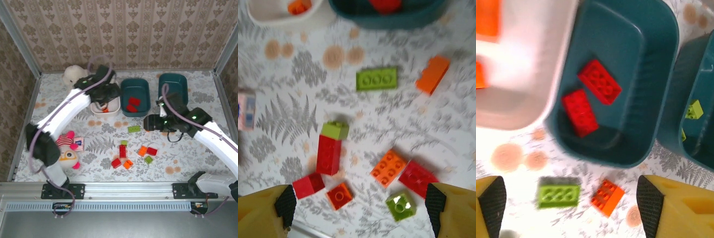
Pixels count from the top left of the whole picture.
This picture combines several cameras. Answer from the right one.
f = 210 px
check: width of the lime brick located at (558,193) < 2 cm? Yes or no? No.
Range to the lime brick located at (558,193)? 0.30 m.
